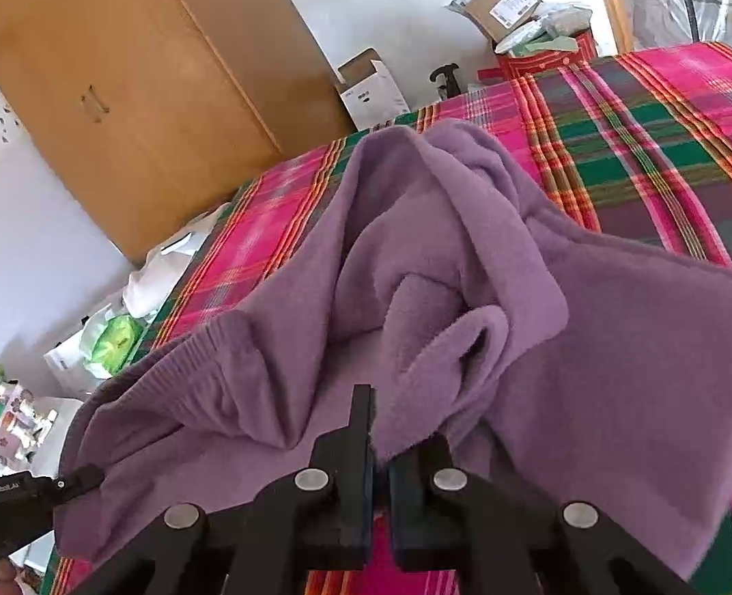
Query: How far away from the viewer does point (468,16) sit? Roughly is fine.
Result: ~1004 mm.
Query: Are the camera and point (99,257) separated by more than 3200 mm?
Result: No.
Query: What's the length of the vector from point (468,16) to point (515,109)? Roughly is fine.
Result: ~874 mm.
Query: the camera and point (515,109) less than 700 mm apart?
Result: Yes.
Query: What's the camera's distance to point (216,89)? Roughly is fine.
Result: ~854 mm.
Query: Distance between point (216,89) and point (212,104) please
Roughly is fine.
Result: ~42 mm.
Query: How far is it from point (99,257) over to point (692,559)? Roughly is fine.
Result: ~1646 mm.
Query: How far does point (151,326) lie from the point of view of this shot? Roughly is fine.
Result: ~465 mm.
